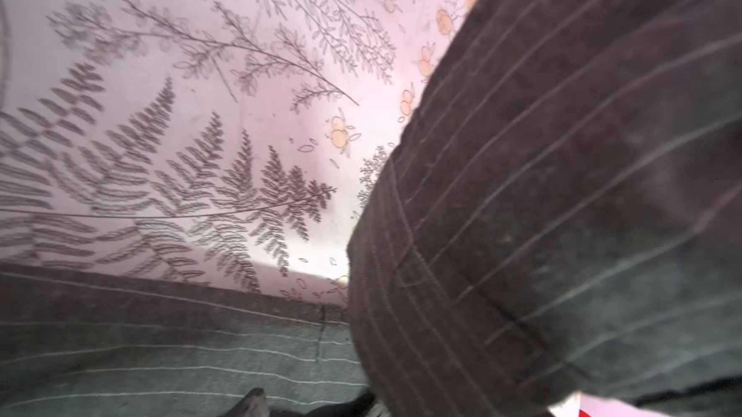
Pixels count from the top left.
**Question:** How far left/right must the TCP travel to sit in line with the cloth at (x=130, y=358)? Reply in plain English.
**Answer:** Centering the tool tip on the cloth at (x=130, y=358) calls for a sideways translation of 9.4 cm to the left.

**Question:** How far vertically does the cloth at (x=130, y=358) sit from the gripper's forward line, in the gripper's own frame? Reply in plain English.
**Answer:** The vertical component of the cloth at (x=130, y=358)'s offset from the gripper axis, in the wrist image, is 0.7 cm up.

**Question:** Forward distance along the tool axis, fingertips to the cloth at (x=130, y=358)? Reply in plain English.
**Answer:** The forward offset of the cloth at (x=130, y=358) from the gripper's fingertips along the tool axis is 1.4 cm.

